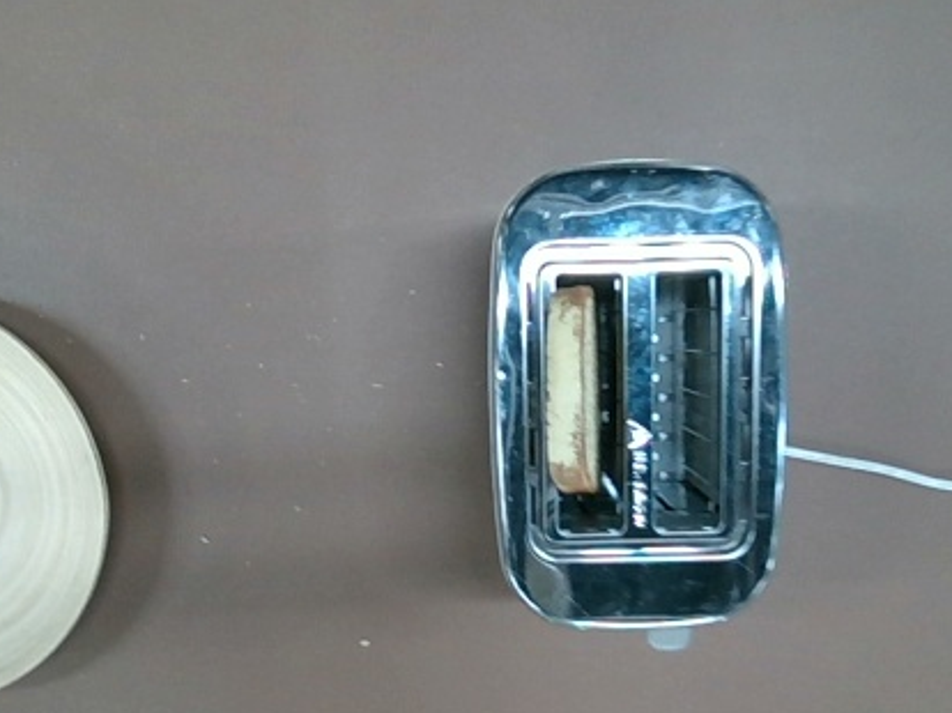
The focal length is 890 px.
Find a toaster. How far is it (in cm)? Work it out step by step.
Location: (635, 272)
Edges: (638, 162), (638, 626)
Apparent span = 626 - 162 = 464 px
Real span ≈ 24.7 cm
Depth = focal length × real span / apparent span = 890 × 24.7 / 464 = 47.4 cm
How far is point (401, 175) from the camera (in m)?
0.63
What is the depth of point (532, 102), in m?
0.62
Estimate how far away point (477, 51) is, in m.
0.62
